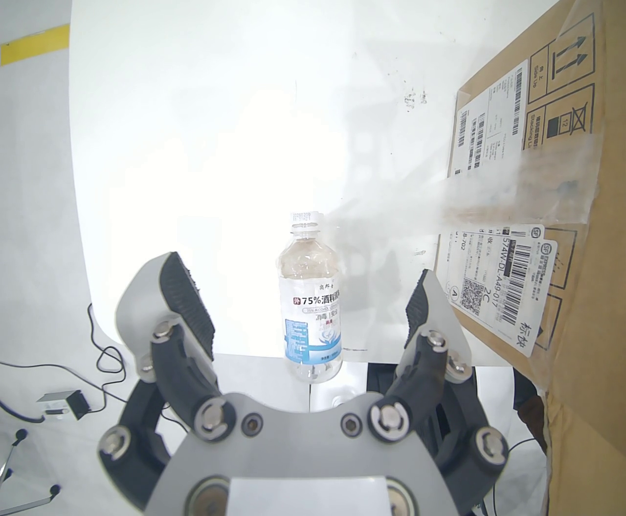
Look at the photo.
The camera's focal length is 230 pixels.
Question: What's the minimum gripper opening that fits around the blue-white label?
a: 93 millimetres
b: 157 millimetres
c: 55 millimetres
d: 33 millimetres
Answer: c

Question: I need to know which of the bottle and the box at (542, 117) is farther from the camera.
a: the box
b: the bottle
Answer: b

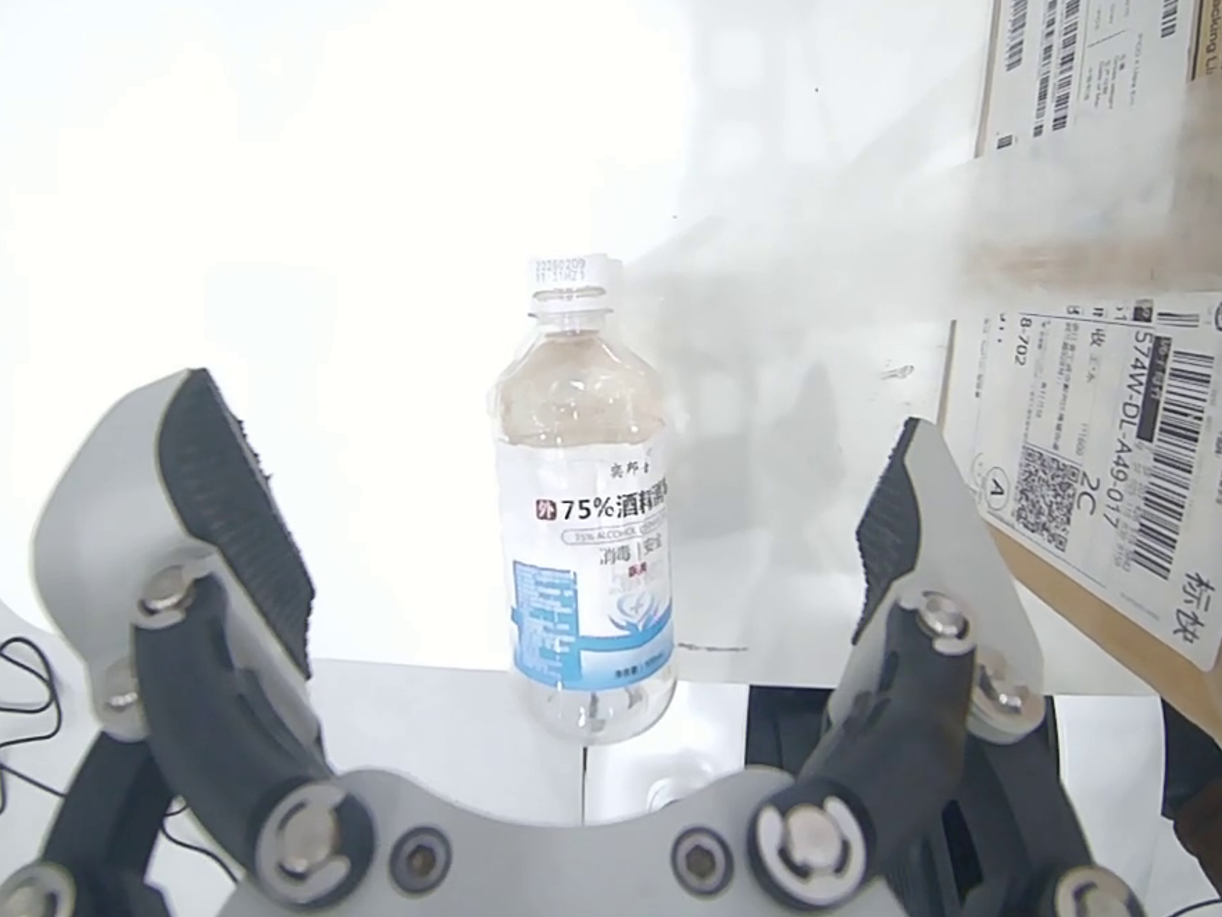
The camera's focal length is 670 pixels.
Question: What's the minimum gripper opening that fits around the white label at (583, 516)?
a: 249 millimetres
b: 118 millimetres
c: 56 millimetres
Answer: c

